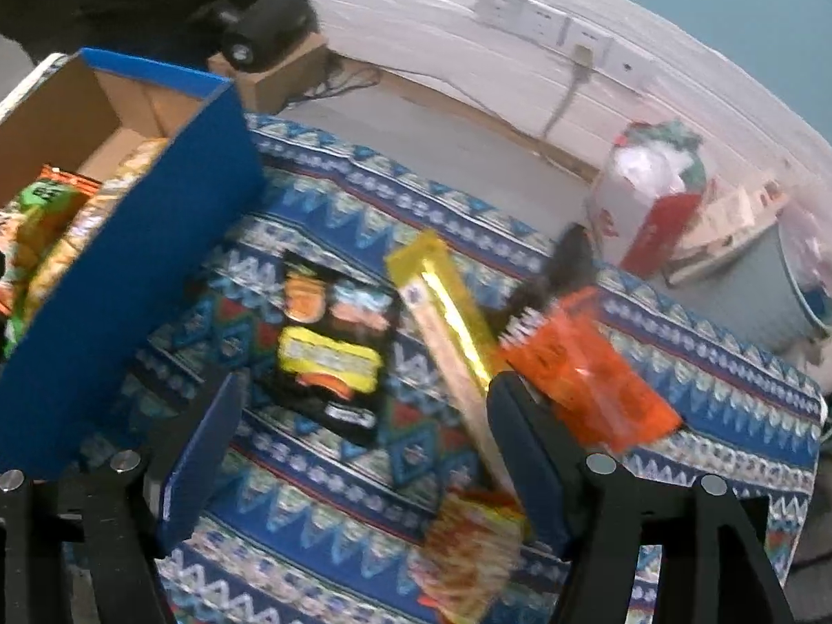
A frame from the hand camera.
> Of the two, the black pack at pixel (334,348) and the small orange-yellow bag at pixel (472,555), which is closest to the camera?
small orange-yellow bag
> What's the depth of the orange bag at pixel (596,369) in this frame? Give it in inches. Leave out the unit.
8.4
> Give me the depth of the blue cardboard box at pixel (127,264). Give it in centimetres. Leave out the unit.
23.4
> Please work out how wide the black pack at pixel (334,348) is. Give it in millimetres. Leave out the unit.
72
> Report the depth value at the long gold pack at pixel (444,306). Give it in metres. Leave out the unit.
0.266
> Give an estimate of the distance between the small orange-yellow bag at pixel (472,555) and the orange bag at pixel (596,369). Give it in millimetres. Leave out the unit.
126
